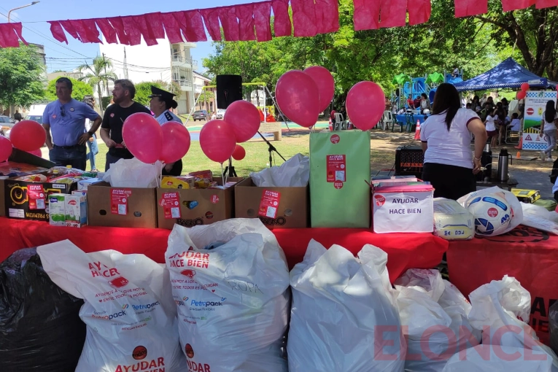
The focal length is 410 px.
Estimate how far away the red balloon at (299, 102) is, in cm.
237.1
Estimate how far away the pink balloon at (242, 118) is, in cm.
264.8
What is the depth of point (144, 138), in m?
2.430
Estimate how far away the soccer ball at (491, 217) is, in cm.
218.2
